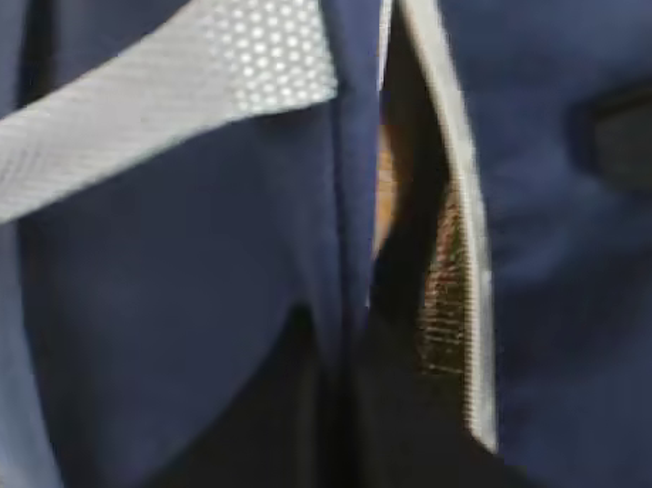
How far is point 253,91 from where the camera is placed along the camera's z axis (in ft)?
0.317

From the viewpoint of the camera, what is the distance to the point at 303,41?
94 millimetres

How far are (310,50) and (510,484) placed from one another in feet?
0.193

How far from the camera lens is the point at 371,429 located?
8.2 cm

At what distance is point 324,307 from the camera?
105 mm

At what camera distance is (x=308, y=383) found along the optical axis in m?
0.091

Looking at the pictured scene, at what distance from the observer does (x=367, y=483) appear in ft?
0.256

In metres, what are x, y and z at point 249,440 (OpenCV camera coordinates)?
(-0.008, 0.021, 0.078)

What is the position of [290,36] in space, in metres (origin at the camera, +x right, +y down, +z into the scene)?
(-0.005, -0.028, 0.094)

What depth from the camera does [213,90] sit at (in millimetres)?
98

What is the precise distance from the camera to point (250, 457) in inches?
2.91

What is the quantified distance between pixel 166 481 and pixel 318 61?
0.056 m

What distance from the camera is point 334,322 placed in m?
0.108

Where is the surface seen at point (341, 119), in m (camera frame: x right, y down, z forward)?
(0.002, -0.017, 0.097)
